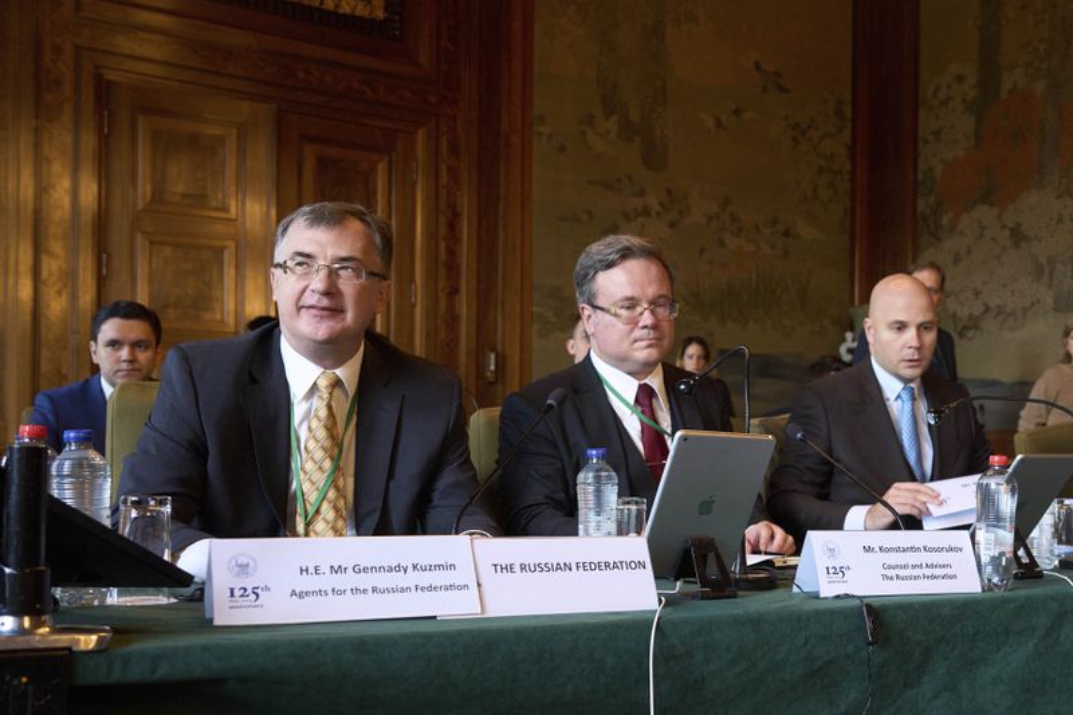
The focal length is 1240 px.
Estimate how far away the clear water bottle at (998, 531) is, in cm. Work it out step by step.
Opposite edges: (997, 454), (992, 590)
Actual span ≈ 26.9 cm
Span in pixels = sqrt((997 - 992)^2 + (590 - 454)^2) = 136 px
Depth = focal length * actual span / span in pixels = 1240 * 26.9 / 136 = 245.3 cm
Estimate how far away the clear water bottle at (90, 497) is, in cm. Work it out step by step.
Opposite edges: (79, 430), (79, 606)
Actual span ≈ 33.7 cm
Span in pixels = 606 - 430 = 176 px
Depth = focal length * actual span / span in pixels = 1240 * 33.7 / 176 = 237.4 cm
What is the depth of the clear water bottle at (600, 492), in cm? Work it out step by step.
Opposite edges: (597, 447), (597, 536)
Actual span ≈ 20.5 cm
Span in pixels = 536 - 447 = 89 px
Depth = focal length * actual span / span in pixels = 1240 * 20.5 / 89 = 285.6 cm
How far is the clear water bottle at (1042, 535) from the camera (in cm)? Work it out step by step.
Opposite edges: (1049, 504), (1051, 569)
Actual span ≈ 14.8 cm
Span in pixels = sqrt((1051 - 1049)^2 + (569 - 504)^2) = 65 px
Depth = focal length * actual span / span in pixels = 1240 * 14.8 / 65 = 282.3 cm
